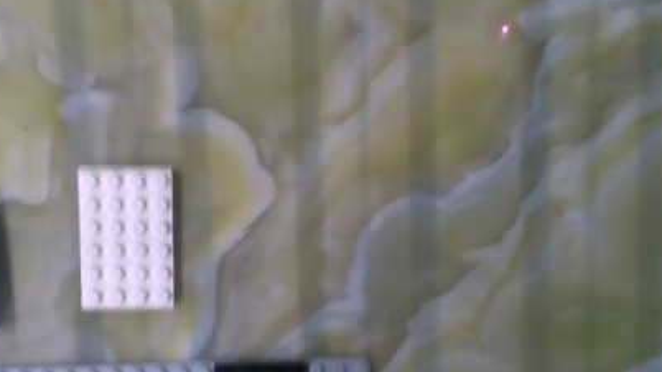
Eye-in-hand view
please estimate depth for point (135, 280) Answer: ~25.5 centimetres
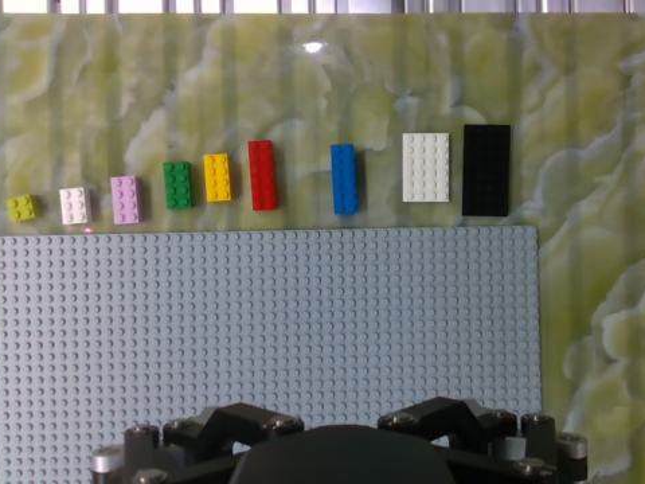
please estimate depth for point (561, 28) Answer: ~41.9 centimetres
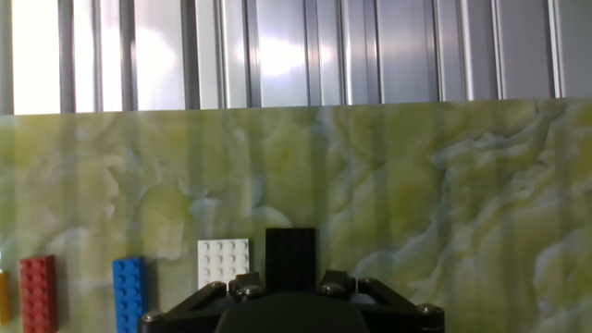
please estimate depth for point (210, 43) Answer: ~27.5 centimetres
